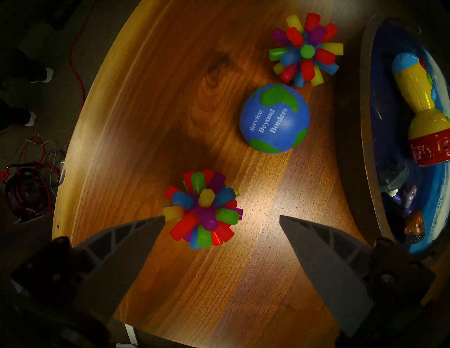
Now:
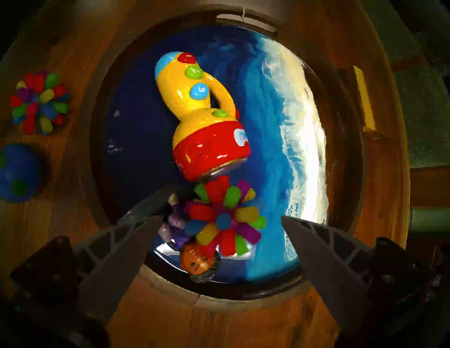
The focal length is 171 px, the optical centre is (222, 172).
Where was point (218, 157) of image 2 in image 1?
out of view
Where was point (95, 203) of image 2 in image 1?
[372, 168]
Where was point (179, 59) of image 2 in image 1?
[420, 63]
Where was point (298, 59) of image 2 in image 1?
[443, 76]
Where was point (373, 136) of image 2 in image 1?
out of view
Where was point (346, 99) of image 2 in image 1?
out of view
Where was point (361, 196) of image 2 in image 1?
out of view
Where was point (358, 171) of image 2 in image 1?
out of view
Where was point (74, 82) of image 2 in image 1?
hidden
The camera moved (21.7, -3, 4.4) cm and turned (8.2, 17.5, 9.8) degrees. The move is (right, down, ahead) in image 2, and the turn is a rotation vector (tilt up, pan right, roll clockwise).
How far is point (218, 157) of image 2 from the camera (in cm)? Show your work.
Same point in image 1: out of view, so can't triangulate
Estimated depth ≈ 14.3 cm
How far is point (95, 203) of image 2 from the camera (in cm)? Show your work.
Same point in image 1: (372, 168)
Lens distortion: too large to triangulate
Estimated depth ≈ 14.7 cm
